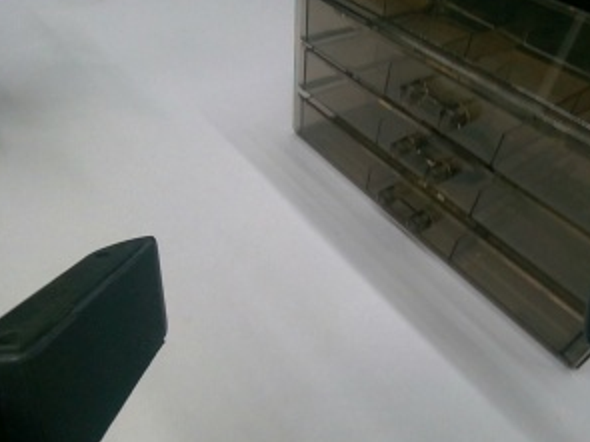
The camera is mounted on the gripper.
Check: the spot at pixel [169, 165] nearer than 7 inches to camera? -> no
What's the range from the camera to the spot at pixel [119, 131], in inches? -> The distance from the camera to the spot at pixel [119, 131] comes out to 12.8 inches.
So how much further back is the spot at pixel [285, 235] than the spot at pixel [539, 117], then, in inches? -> The difference in camera distance, the spot at pixel [285, 235] minus the spot at pixel [539, 117], is 3.7 inches.
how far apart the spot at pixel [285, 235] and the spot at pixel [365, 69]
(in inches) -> The 3D distance between the spot at pixel [285, 235] and the spot at pixel [365, 69] comes to 4.1 inches.
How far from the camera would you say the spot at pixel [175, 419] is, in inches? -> The depth of the spot at pixel [175, 419] is 7.3 inches.
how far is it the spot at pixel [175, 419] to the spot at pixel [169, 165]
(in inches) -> As the crow flies, the spot at pixel [175, 419] to the spot at pixel [169, 165] is 6.7 inches.
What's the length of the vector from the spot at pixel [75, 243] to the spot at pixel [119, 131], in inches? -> The estimated distance from the spot at pixel [119, 131] to the spot at pixel [75, 243] is 4.2 inches.
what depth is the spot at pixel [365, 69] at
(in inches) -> From where the picture was taken, the spot at pixel [365, 69] is about 9.3 inches away.
